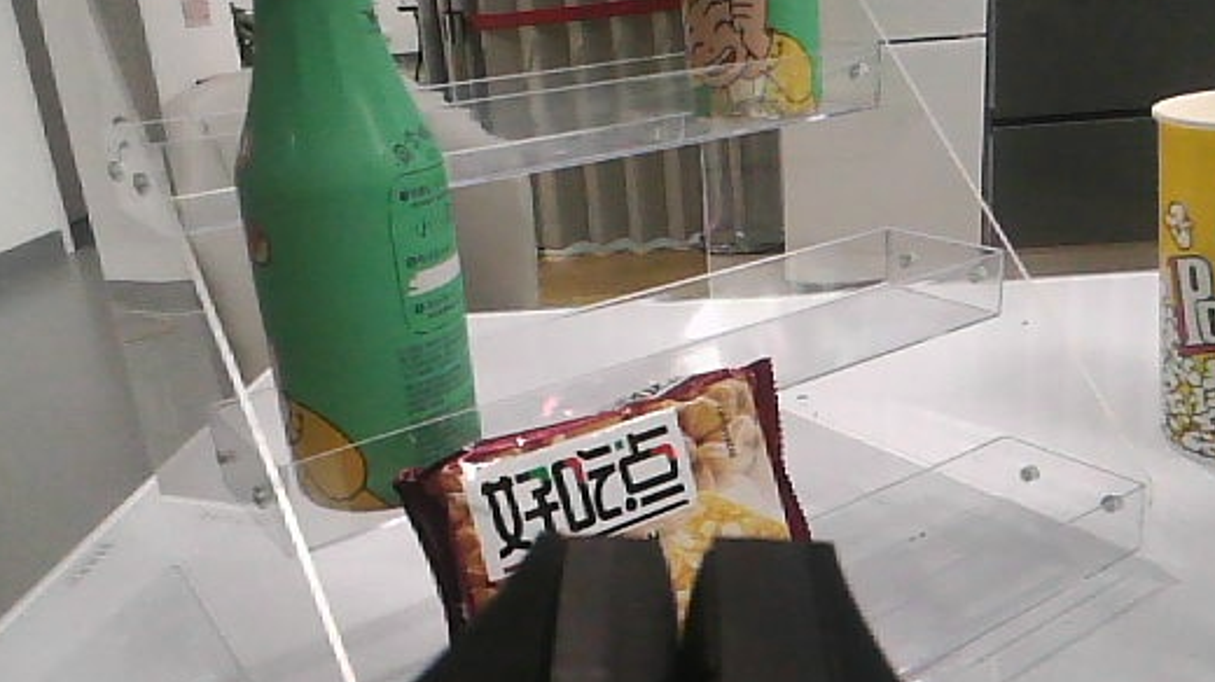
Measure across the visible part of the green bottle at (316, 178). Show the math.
True size ≈ 6.4 cm
Endpoints: (238, 190), (444, 160)
Apparent size = √((444 - 238)² + (190 - 160)²) = 208 px
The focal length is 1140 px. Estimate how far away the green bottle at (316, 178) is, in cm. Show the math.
Distance = focal length × true size / apparent size = 1140 × 6.4 / 208 = 35.1 cm
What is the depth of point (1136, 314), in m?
0.828
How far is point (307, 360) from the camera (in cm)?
37.1
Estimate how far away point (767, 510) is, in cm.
41.2
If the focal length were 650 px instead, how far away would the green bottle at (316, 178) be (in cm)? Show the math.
Distance = focal length × true size / apparent size = 650 × 6.4 / 208 = 20.0 cm
